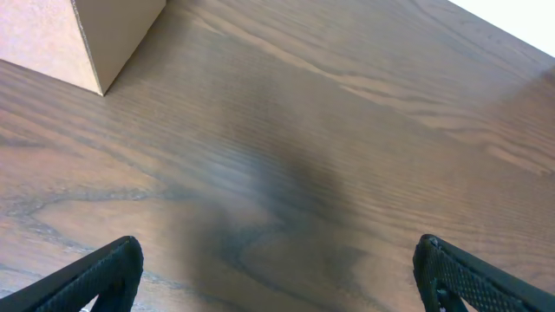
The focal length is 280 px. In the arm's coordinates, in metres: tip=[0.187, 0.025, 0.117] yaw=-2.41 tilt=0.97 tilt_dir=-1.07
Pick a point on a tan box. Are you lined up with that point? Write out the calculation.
Tan box: at (72, 39)
Where the gripper would land if it went straight down: (217, 284)
Error right in the picture ≈ -0.121 m
Error up in the picture ≈ 0.139 m
Picture right, in the arm's axes = (cos(yaw), sin(yaw)) = (cos(-2.41), sin(-2.41)) = (-0.744, -0.668)
Picture up, in the arm's axes = (-sin(yaw), cos(yaw)) = (0.668, -0.744)
Move = error right × picture right + error up × picture up = -0.121 × (-0.744, -0.668) + 0.139 × (0.668, -0.744) = (0.183, -0.023) m
New position = tip + move = (0.187, 0.025) + (0.183, -0.023) = (0.370, 0.002) m
Distance to move = √(0.183² + (-0.023)²) = 0.184 m
Lined up (within 0.02 m)? 0.184 ≥ 0.02, so no
